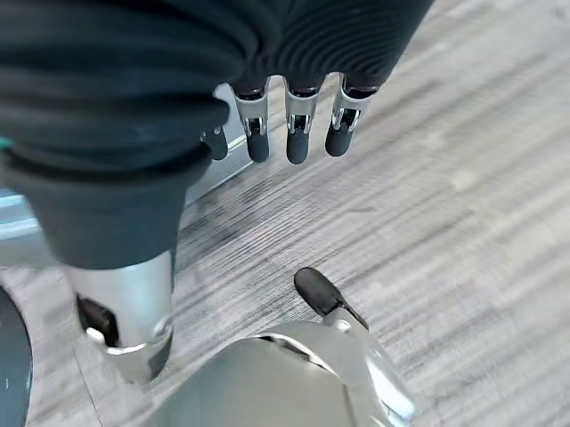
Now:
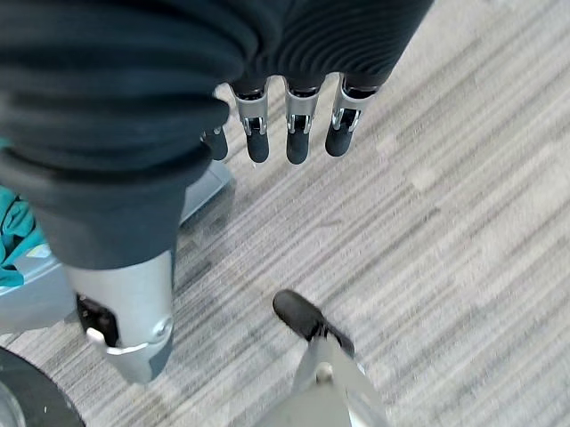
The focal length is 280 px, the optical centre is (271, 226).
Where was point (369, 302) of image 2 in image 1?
[389, 290]
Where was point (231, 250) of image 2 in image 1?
[259, 221]
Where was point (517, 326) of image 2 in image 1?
[529, 332]
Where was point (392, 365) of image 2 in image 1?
[403, 350]
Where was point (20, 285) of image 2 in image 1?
hidden
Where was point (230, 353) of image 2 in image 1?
[247, 318]
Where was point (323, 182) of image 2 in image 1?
[362, 168]
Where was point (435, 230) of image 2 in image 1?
[466, 230]
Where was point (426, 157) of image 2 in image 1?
[467, 157]
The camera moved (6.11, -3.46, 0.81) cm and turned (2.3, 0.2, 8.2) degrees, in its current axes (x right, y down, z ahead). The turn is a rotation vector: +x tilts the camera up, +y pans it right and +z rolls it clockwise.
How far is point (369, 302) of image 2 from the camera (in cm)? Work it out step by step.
Same point in image 1: (389, 290)
Lens distortion: small
Corrected for the turn = (389, 290) rotated by (-2.3, -0.2, -8.2) degrees = (398, 284)
Shift in x = 398 - 369 = 29 px
Pixels from centre = 398 - 271 = 127 px
Depth = (focal length * move right - pixels from centre * move ahead) / shift = (280 * 6.11 - 127 * 0.81) / 29 = (1710.8 - 102.87) / 29 = 1607.93 / 29 = 55.4 cm
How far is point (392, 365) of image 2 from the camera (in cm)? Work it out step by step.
Same point in image 1: (403, 350)
Lens distortion: small
Corrected for the turn = (403, 350) rotated by (-2.3, -0.2, -8.2) degrees = (421, 343)
Shift in x = 421 - 392 = 29 px
Pixels from centre = 421 - 271 = 150 px
Depth = (focal length * move right - pixels from centre * move ahead) / shift = (280 * 6.11 - 150 * 0.81) / 29 = (1710.8 - 121.5) / 29 = 1589.3 / 29 = 54.8 cm
